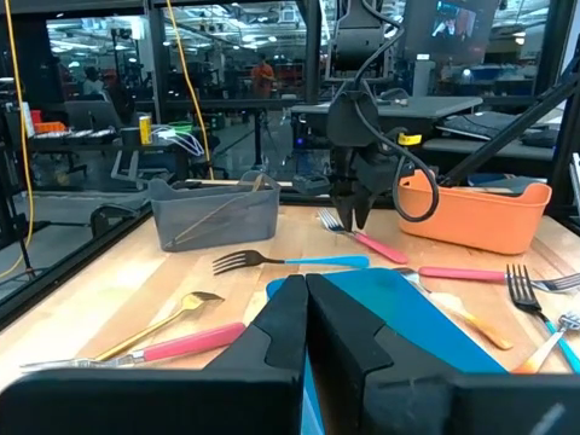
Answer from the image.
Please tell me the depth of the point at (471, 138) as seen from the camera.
106 centimetres
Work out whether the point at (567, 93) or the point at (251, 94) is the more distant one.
The point at (251, 94)
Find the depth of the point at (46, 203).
345 centimetres
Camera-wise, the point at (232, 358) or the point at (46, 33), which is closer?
The point at (232, 358)
